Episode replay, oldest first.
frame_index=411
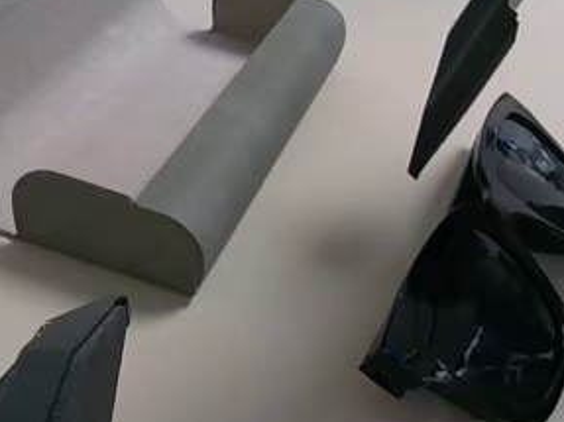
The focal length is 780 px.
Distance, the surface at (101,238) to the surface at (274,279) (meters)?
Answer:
About 0.052m
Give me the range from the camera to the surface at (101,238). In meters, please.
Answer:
About 0.217m
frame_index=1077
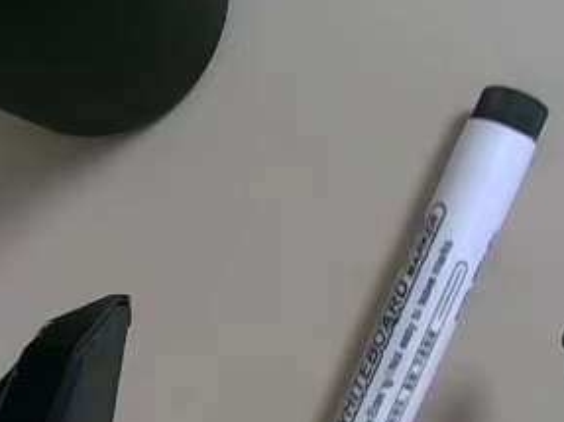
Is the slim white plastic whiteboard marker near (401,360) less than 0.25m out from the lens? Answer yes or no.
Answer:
Yes
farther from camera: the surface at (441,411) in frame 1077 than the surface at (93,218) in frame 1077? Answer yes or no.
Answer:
No
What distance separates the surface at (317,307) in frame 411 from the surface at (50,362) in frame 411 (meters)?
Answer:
About 0.133m
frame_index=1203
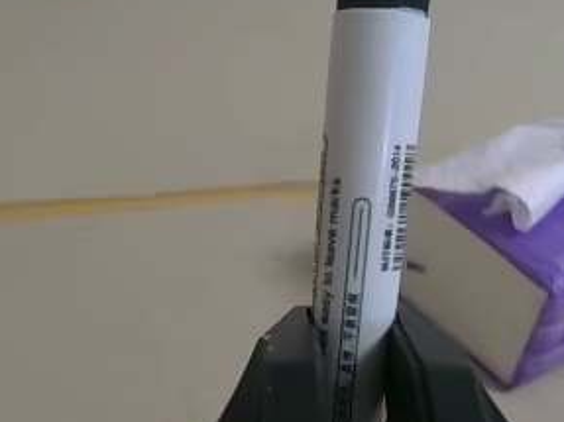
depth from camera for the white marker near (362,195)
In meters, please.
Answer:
About 0.116m
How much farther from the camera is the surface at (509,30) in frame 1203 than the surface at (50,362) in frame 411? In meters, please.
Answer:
0.579m
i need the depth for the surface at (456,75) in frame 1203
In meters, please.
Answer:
About 0.588m
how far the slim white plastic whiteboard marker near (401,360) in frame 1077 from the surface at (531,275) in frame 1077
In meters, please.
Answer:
About 0.031m
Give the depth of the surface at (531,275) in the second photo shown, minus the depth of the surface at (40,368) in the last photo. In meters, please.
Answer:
-0.172m
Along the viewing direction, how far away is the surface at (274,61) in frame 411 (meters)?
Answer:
About 0.278m
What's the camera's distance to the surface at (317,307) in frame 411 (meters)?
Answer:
About 0.225m
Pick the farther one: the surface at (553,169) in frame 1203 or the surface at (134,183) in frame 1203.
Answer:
The surface at (134,183) in frame 1203
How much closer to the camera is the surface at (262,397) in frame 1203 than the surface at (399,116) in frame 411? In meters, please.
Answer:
0.217m
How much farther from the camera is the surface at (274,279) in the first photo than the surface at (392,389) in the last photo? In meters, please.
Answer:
0.116m
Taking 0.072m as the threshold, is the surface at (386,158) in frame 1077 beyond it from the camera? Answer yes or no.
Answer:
Yes
